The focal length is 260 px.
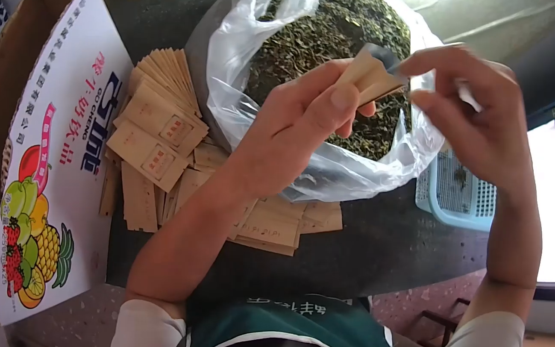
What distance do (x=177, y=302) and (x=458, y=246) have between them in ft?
1.721

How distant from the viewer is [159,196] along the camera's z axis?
1.160 feet

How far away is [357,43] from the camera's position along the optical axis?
12.24 inches

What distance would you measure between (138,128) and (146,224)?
0.148 meters

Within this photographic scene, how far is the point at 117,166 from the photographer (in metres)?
0.321

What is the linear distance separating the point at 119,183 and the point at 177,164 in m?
0.101

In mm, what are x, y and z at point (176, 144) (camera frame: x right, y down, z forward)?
(-136, -37, 334)

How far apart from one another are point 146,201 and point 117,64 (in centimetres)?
19.7

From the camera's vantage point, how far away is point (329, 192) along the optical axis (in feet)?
0.860

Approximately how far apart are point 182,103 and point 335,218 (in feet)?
0.911

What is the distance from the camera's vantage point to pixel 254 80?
0.268 metres

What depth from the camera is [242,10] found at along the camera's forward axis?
0.686 feet

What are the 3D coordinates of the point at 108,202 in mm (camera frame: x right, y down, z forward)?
(-249, 48, 327)

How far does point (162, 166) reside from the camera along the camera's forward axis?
0.326 m

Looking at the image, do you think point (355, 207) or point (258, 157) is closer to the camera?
point (258, 157)

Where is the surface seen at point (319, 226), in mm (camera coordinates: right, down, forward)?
(65, 83, 398)

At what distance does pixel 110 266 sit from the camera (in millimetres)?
344

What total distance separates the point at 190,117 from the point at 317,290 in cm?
31.8

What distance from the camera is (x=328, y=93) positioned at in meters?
0.148
